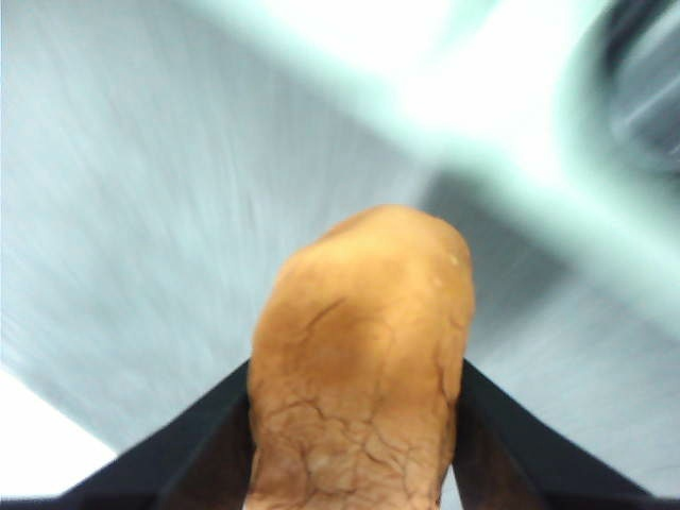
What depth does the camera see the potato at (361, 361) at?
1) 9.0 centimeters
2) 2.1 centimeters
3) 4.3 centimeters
1)

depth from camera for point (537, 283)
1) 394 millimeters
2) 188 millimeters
2)

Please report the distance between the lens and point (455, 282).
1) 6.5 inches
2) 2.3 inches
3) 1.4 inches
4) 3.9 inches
4)

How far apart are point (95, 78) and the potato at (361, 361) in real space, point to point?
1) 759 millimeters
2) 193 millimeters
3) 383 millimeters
2)

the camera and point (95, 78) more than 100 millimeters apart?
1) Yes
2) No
1)

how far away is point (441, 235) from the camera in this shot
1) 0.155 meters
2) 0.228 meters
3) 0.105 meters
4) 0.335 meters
3)

